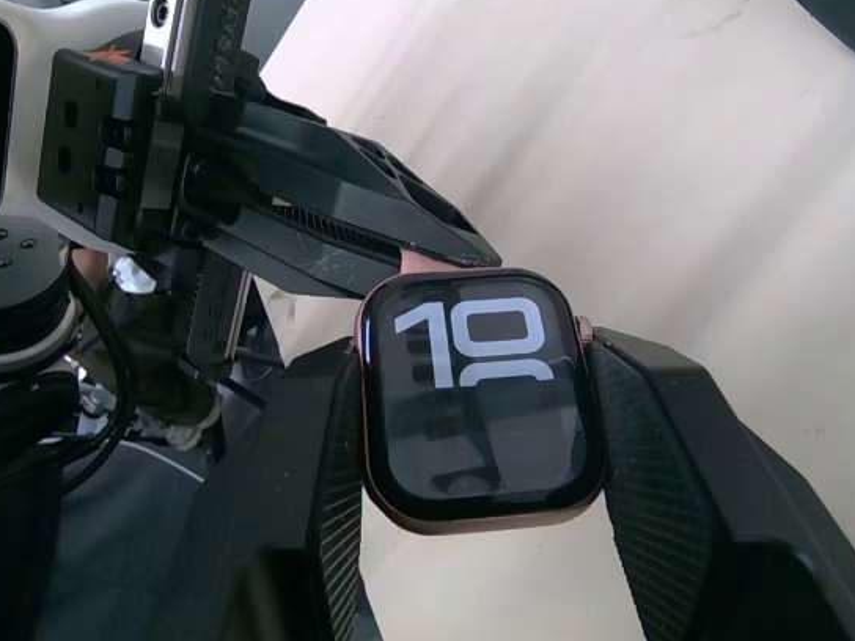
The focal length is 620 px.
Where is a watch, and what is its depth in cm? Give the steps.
Position in the image: (480, 401)
Edge pixels: (465, 271), (490, 528)
Size in the image = √((490 - 465)² + (528 - 271)²) = 258 px
Physical size ≈ 3.8 cm
Distance from the camera = focal length × physical size / size in the image = 620 × 3.8 / 258 = 9.1 cm
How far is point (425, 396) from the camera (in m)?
0.090
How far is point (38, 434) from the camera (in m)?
0.310
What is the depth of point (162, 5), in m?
0.129
